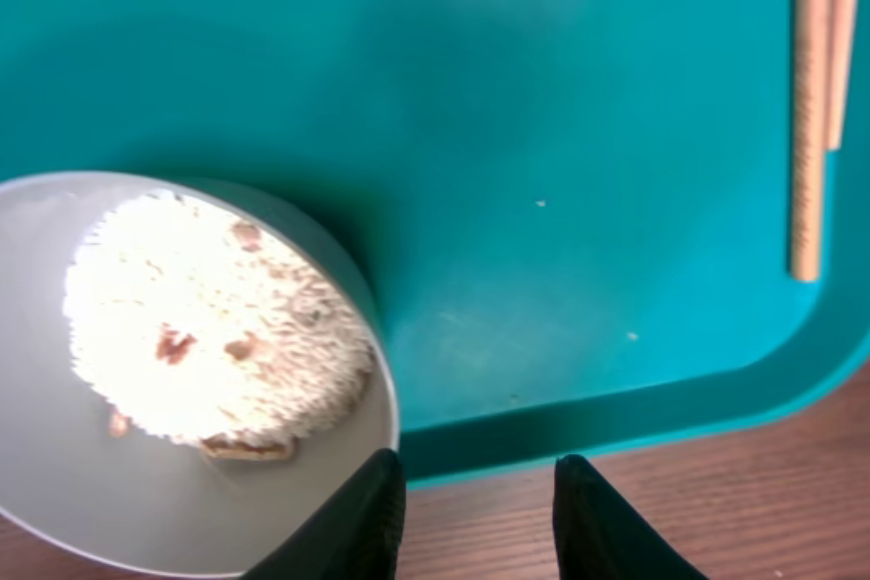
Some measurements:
how much up/down does the arm need to go, in the end effector's frame, to face the bowl at 31,482 straight on
Give it in cm. Answer: Moving 4.1 cm down aligns it.
Give the along-axis distance from the fingertip plane to the teal tray at 611,192. Give it in cm. Answer: Looks like 8.3 cm.
Does the end effector need a leftward or rightward shift to align with the rice scraps at 207,329? Answer: Left, no doubt.
up or down in the picture so the gripper points at the teal tray at 611,192 Answer: The gripper should go up.
